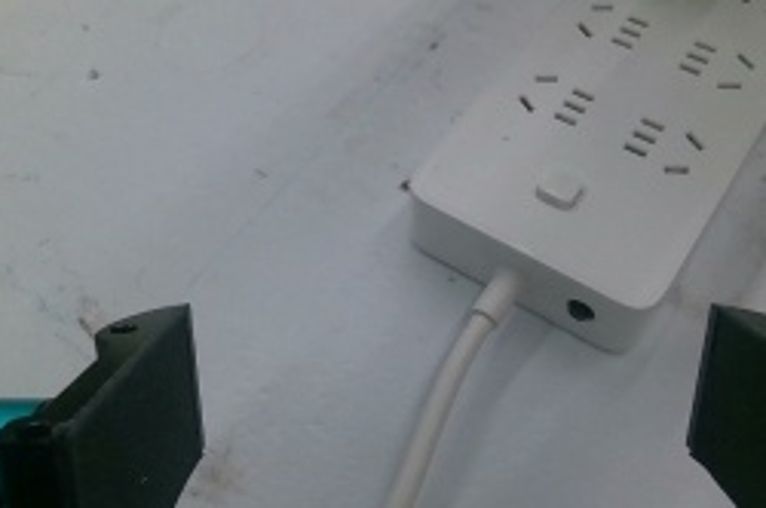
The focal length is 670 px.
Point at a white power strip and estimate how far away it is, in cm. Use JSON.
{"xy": [574, 182], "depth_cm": 20.6}
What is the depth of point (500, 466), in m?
0.196
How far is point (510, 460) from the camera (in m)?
0.197
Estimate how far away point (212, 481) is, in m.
0.201
